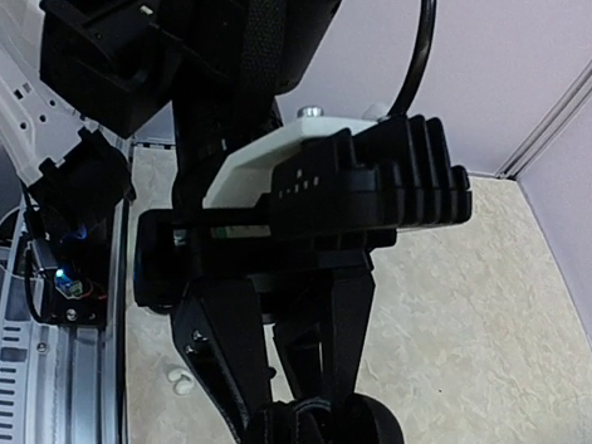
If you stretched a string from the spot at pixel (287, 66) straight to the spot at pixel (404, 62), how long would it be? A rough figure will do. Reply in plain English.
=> The estimated distance from the spot at pixel (404, 62) to the spot at pixel (287, 66) is 449 mm.
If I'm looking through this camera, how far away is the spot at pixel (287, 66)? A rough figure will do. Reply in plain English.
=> Seen from the camera, the spot at pixel (287, 66) lies at a depth of 172 mm.
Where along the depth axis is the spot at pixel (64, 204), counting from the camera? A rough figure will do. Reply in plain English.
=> Along the camera's viewing axis, the spot at pixel (64, 204) is 314 mm out.
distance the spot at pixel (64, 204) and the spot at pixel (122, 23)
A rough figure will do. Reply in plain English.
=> The spot at pixel (64, 204) and the spot at pixel (122, 23) sit about 176 mm from each other.
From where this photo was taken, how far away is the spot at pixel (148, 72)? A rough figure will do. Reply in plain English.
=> From where the picture was taken, the spot at pixel (148, 72) is about 191 mm away.
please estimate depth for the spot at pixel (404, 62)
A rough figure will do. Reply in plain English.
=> The spot at pixel (404, 62) has a depth from the camera of 562 mm.
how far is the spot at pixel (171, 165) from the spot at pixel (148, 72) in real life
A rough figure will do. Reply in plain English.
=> Straight-line distance, the spot at pixel (148, 72) to the spot at pixel (171, 165): 363 mm.
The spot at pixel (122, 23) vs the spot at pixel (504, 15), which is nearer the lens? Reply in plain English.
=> Between the spot at pixel (122, 23) and the spot at pixel (504, 15), the one more in the foreground is the spot at pixel (122, 23).
